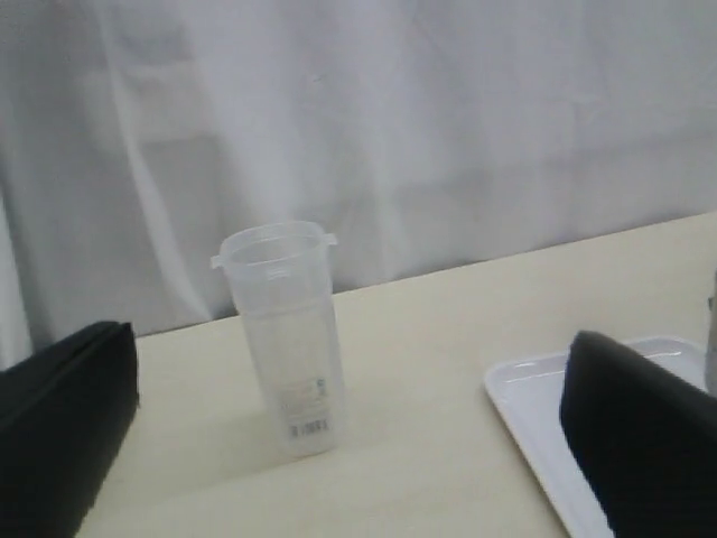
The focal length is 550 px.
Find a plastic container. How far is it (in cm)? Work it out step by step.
Location: (286, 337)
Endpoints: (272, 224), (284, 447)
Size in pixels = √((284 − 272)² + (447 − 224)²) = 223 px
True size ≈ 17.2 cm
Depth = focal length × true size / size in pixels = 550 × 17.2 / 223 = 42.4 cm
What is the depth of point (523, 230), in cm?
71.5
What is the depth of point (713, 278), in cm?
59.8
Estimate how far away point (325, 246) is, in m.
0.389
